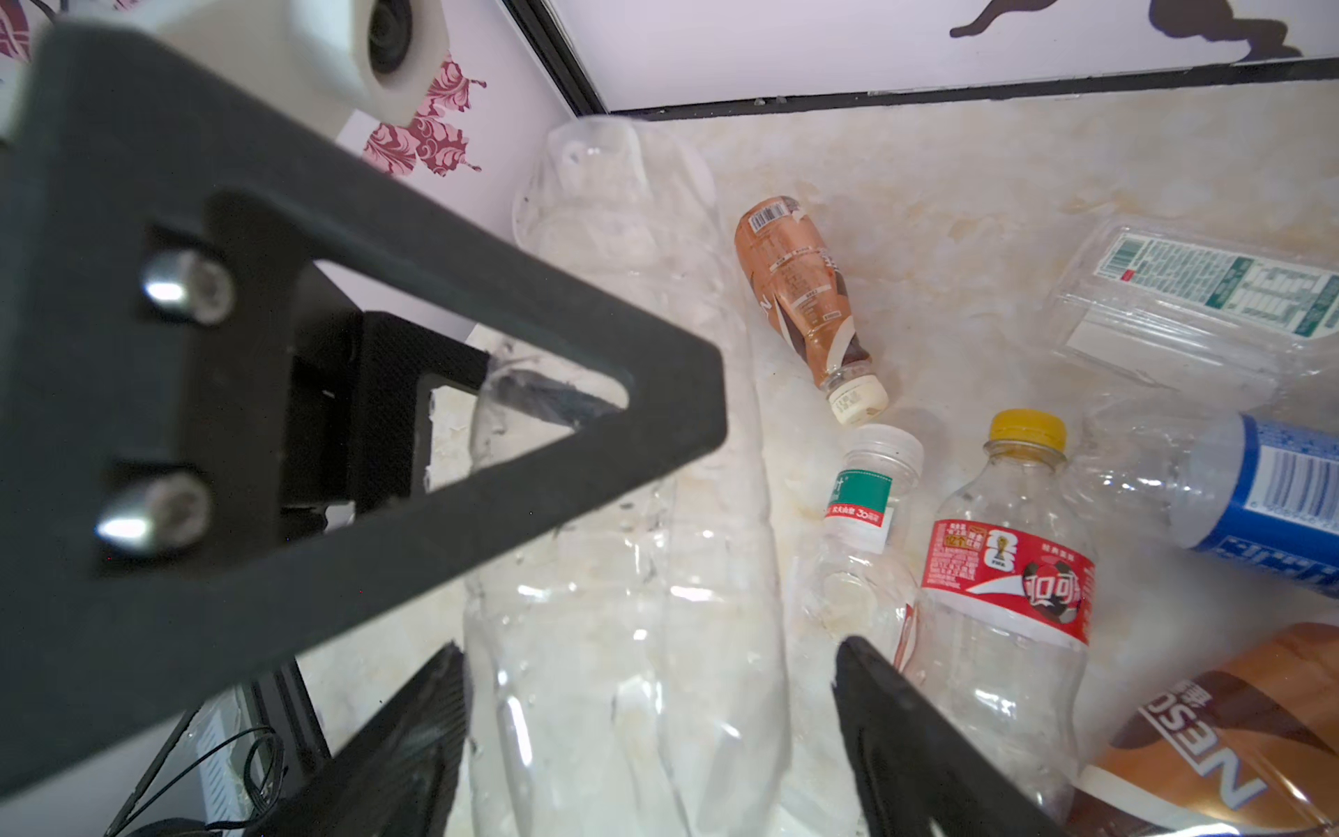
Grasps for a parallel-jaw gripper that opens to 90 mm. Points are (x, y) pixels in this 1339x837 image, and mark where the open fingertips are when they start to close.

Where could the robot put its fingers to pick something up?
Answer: [[761, 340], [863, 285]]

